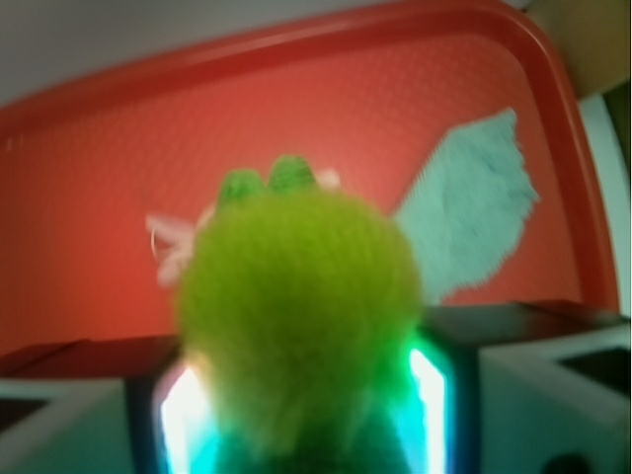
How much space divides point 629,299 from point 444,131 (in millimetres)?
171

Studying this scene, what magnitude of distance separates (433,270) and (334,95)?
11.7cm

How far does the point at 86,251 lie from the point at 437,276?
0.677ft

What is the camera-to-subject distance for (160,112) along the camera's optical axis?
191 millimetres

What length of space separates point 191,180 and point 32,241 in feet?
0.353

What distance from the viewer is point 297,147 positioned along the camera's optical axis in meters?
0.190

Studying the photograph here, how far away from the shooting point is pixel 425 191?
0.593ft

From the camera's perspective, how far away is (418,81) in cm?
19.1

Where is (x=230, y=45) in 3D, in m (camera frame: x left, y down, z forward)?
(0.040, -0.113, 0.183)

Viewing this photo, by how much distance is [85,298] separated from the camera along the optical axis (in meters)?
0.188

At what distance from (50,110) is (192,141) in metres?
0.094

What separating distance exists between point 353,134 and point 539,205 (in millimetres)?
120

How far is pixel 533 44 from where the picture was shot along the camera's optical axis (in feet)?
0.583

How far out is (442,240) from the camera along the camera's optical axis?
182mm

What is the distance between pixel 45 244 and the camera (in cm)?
18.9

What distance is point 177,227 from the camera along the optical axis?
18.8 centimetres

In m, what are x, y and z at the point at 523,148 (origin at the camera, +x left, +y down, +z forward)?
(-0.134, -0.056, 0.187)

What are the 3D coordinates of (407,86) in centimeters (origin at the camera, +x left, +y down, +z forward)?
(-6.4, -9.3, 19.1)
